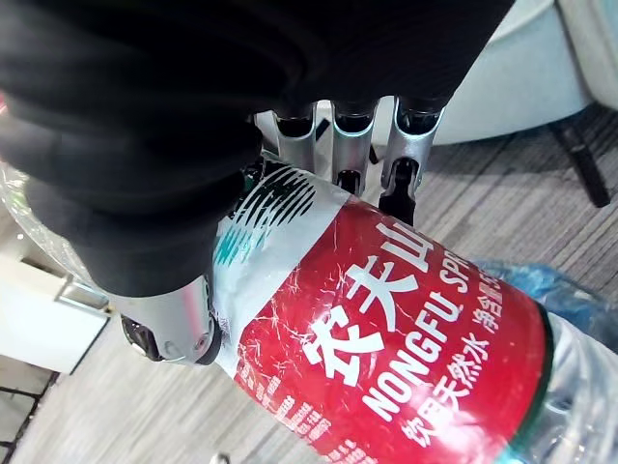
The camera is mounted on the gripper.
Measure how far point (168,395) and the red label seen at (386,338) are from each other. 127.8 cm.
What distance separates point (245,444) from the camera? 64.9 cm.
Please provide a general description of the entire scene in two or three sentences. A robotic hand with black and silver fingers is positioned around a clear plastic bottle of Nongfu Spring water with a red and white label. Beneath it is a floor with a grey, streaked, wood-like pattern. Pale furniture, including what appears to be part of a chair with dark legs, is visible in the background.
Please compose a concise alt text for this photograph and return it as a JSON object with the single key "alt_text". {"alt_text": "Close-up of a black and silver robotic hand holding a plastic water bottle with a red and white label above a grey floor."}
Estimate the camera's range to the red label seen at (386,338). 8.1 cm.
Please identify which of point (140,387) and point (182,176) is nearest the camera. Point (182,176).
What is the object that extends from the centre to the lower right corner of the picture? It is a plastic bottle of drinking water.
